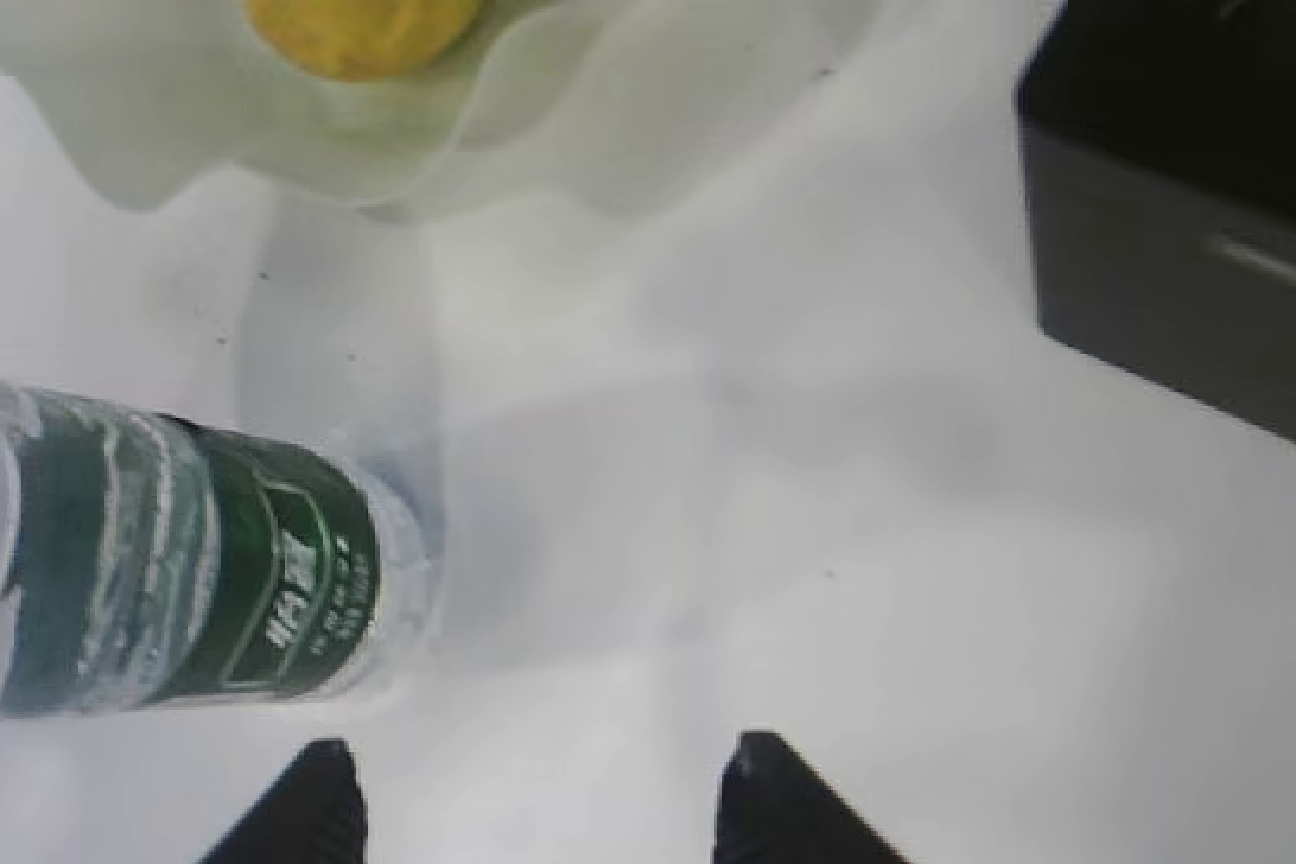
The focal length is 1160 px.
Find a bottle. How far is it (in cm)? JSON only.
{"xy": [1, 551], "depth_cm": 17.8}
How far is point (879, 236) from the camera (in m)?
0.25
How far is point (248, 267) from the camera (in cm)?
32.5
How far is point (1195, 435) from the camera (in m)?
0.22
